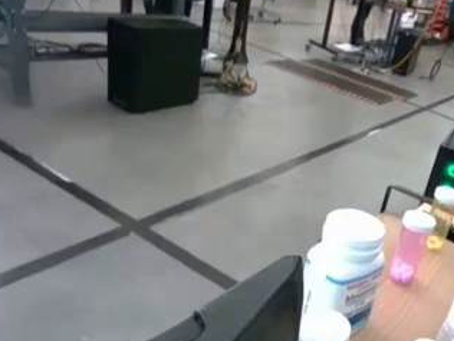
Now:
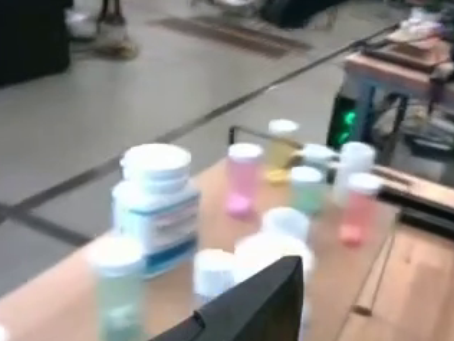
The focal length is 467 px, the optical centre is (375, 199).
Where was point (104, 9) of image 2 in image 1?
[231, 49]
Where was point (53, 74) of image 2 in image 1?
[184, 104]
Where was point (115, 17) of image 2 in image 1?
[240, 57]
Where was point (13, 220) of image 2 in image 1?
[136, 234]
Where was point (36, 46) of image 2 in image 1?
[174, 79]
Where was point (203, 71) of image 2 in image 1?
[311, 110]
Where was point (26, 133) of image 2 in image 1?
[156, 155]
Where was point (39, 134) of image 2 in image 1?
[166, 157]
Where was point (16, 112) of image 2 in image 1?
[150, 136]
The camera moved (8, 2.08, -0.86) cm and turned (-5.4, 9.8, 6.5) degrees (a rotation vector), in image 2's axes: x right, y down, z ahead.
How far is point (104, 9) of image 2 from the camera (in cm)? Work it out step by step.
In image 1: (231, 49)
Lens distortion: small
Without the rotation = (231, 49) rotated by (5.4, -9.8, -6.5) degrees = (109, 9)
Parallax in x = 109 − 104 = 5 px, too small to triangulate
Depth ≈ 392.2 cm
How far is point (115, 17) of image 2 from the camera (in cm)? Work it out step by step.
In image 1: (240, 57)
Lens distortion: small
Without the rotation = (240, 57) rotated by (5.4, -9.8, -6.5) degrees = (122, 18)
Parallax in x = 122 − 115 = 7 px, too small to triangulate
Depth ≈ 392.0 cm
